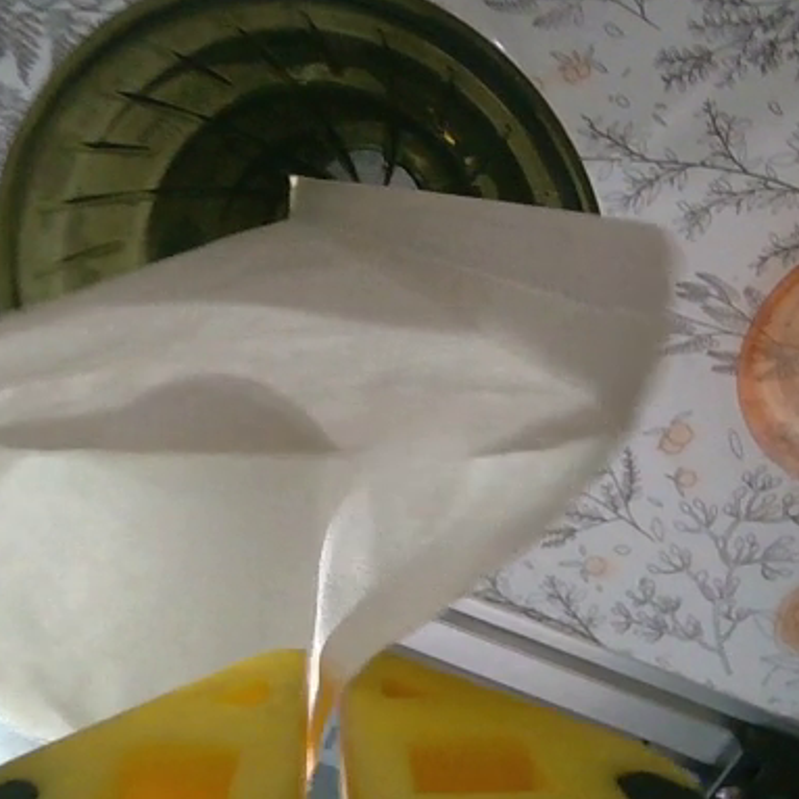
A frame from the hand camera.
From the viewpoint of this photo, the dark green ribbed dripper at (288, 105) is 5.9 inches away.
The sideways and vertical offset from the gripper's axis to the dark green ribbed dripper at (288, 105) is 0.2 inches to the left and 2.1 inches up.
